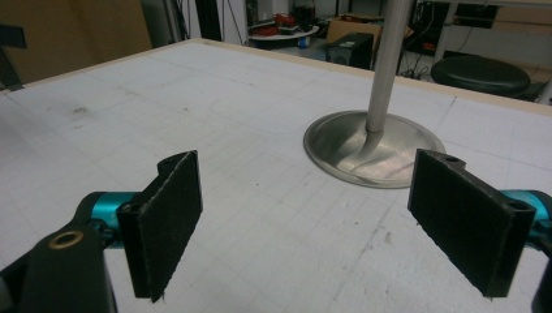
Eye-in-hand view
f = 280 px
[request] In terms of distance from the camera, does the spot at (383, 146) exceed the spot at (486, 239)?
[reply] yes
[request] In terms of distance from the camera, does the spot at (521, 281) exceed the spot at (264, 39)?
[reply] no
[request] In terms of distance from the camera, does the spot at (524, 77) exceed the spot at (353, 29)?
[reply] no
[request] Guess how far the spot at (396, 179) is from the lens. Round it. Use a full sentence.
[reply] From where the picture was taken, the spot at (396, 179) is about 25 cm away.
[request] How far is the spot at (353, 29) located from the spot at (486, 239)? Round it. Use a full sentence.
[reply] As the crow flies, the spot at (353, 29) to the spot at (486, 239) is 280 cm.
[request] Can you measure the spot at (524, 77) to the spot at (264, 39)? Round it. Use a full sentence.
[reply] The spot at (524, 77) and the spot at (264, 39) are 236 cm apart.
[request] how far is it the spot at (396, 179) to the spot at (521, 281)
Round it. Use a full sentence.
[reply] The distance from the spot at (396, 179) to the spot at (521, 281) is 11 cm.
